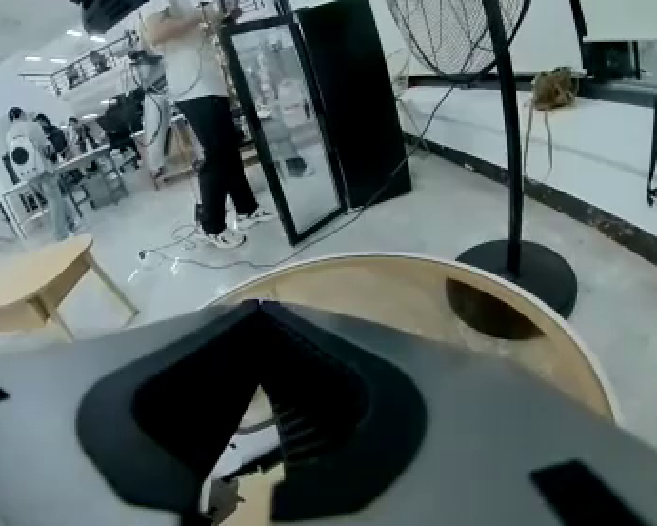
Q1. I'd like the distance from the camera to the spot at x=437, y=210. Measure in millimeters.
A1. About 1436 mm.

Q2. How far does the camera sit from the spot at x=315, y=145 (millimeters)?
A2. About 1348 mm.

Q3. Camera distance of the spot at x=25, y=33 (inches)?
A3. About 63.1 in.

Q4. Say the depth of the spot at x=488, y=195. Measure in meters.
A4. About 1.412 m.

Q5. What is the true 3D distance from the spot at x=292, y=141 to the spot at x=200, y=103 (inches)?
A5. About 20.0 in.

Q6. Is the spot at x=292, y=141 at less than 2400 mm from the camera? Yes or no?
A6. Yes.

